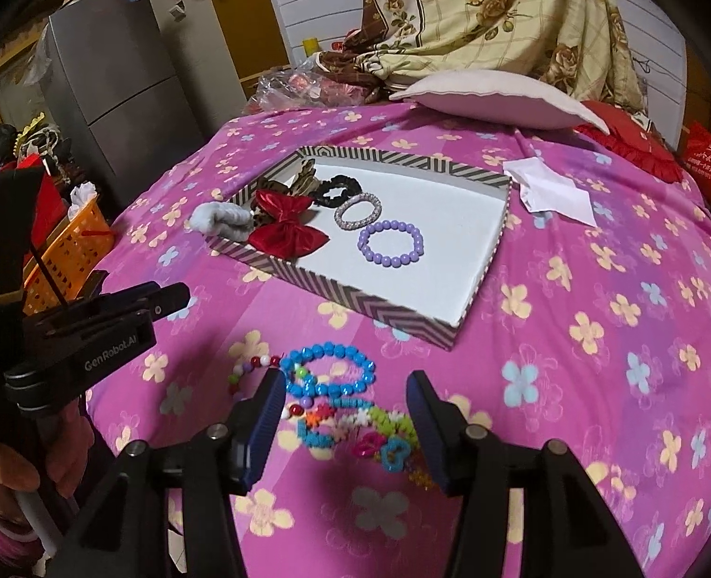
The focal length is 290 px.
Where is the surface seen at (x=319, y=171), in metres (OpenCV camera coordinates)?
(-0.055, -0.186, 0.428)

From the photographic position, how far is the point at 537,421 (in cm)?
15.9

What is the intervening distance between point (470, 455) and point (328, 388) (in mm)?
140

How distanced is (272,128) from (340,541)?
2.719 feet

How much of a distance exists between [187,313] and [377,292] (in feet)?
0.695

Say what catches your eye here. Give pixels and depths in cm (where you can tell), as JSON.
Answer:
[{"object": "red bow", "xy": [286, 225], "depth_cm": 30.5}, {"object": "blue bead bracelet", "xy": [328, 368]}, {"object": "purple bead bracelet", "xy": [391, 241]}, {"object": "grey fridge", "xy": [117, 93]}, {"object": "striped-rim white tray", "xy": [370, 305], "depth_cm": 22.0}]

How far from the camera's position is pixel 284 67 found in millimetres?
1019

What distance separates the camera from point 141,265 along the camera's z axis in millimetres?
367

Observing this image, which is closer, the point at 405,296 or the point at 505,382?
the point at 505,382

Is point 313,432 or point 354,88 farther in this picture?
point 354,88

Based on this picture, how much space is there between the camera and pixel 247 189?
0.375 m

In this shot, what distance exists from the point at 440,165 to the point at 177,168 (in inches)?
27.48

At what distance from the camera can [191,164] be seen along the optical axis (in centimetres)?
62.1

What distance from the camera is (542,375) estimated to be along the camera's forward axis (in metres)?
0.180

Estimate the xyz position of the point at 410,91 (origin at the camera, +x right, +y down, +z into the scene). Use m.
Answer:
(0.103, -0.358, 0.427)

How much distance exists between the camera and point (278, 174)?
41.1 cm

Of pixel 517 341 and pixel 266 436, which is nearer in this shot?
pixel 266 436

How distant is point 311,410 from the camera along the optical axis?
0.645 ft
